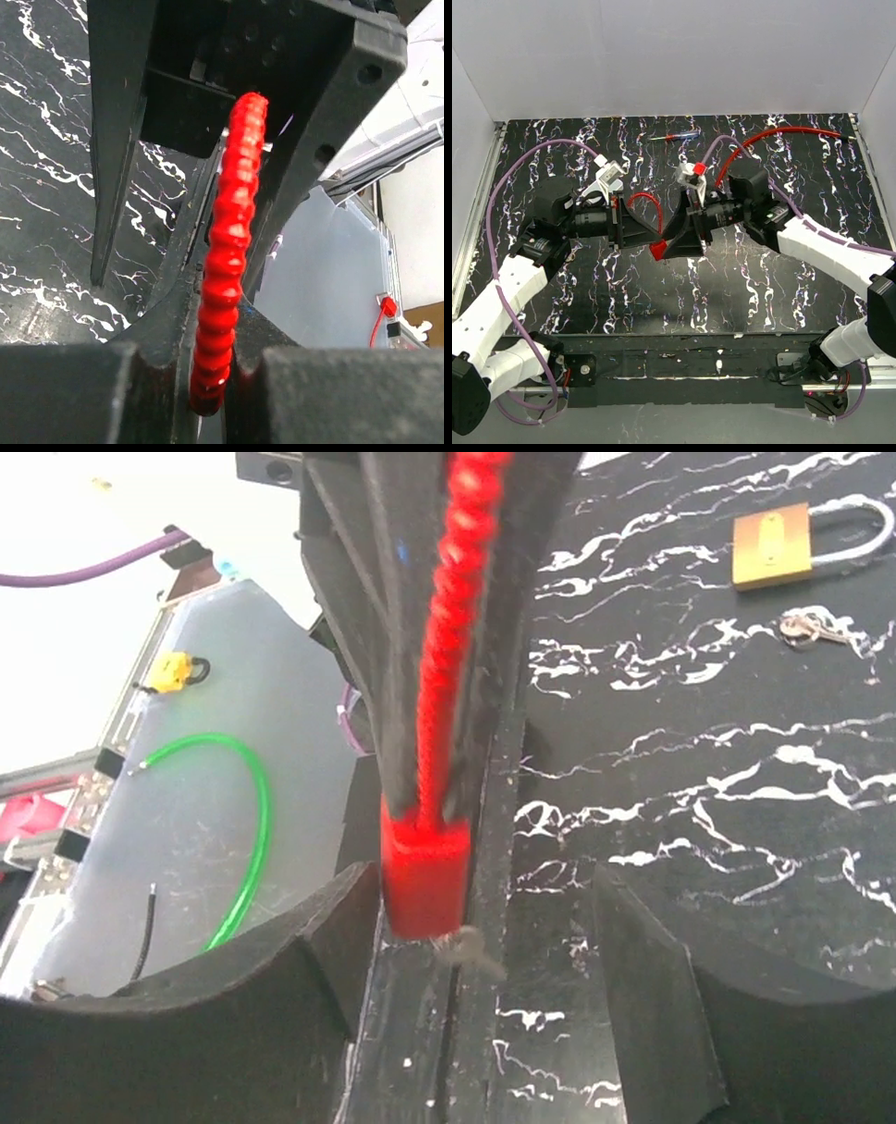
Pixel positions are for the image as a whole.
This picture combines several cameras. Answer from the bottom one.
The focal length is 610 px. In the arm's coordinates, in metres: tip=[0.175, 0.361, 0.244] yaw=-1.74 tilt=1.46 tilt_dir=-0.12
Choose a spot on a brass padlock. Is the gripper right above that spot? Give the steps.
Brass padlock: pixel (796, 539)
Where the gripper would land: (485, 871)
Offset right in the picture ≈ 0.146 m
Offset up in the picture ≈ 0.304 m
Picture right, in the arm's axes = (cos(yaw), sin(yaw)) = (cos(-1.74), sin(-1.74)) = (-0.168, -0.986)
Picture up, in the arm's axes = (-sin(yaw), cos(yaw)) = (0.986, -0.168)
Move = offset right × picture right + offset up × picture up = 0.146 × (-0.168, -0.986) + 0.304 × (0.986, -0.168) = (0.275, -0.195) m
New position = tip + move = (0.175, 0.361) + (0.275, -0.195) = (0.450, 0.166) m
Distance to move = √(0.275² + (-0.195)²) = 0.337 m
Lined up (within 0.02 m)? 0.337 ≥ 0.02, so no
